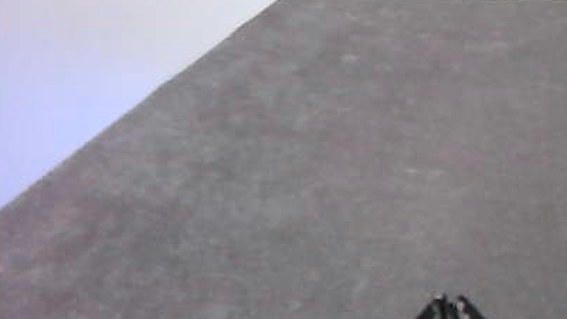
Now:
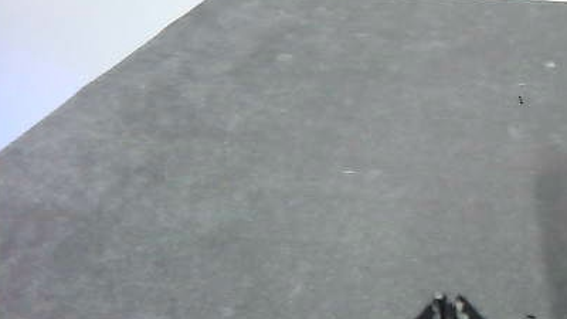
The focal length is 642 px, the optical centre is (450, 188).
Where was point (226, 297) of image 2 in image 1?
[293, 290]
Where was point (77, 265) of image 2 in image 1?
[154, 256]
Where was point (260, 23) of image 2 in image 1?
[325, 25]
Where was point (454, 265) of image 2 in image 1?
[516, 266]
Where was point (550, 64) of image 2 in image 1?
out of view
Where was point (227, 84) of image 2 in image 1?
[294, 84]
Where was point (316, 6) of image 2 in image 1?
[380, 8]
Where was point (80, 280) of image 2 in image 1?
[157, 269]
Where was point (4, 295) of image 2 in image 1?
[88, 282]
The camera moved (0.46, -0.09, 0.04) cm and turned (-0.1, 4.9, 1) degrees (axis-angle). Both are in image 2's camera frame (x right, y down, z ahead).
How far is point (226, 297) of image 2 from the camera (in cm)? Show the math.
In image 1: (293, 290)
Lens distortion: small
Without the rotation = (293, 290) rotated by (0.1, -4.9, -1) degrees = (235, 295)
Disparity in x = 235 - 226 = 9 px, too small to triangulate
Estimated depth: about 30.9 cm
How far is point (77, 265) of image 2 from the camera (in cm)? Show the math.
In image 1: (154, 256)
Lens distortion: small
Without the rotation = (154, 256) rotated by (0.1, -4.9, -1) degrees = (86, 264)
Disparity in x = 86 - 77 = 9 px, too small to triangulate
Estimated depth: about 32.6 cm
